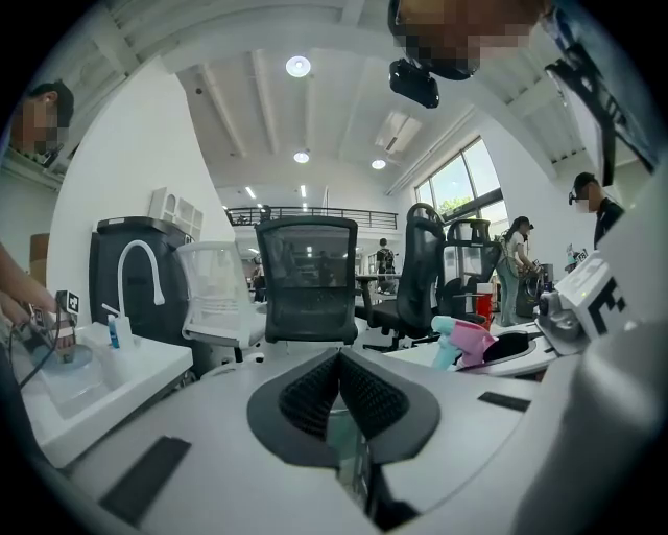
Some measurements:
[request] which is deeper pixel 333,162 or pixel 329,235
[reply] pixel 333,162
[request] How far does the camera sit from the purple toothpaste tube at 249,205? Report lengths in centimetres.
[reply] No purple toothpaste tube in view
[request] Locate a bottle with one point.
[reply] 463,340
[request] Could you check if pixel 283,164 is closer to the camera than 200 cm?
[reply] No
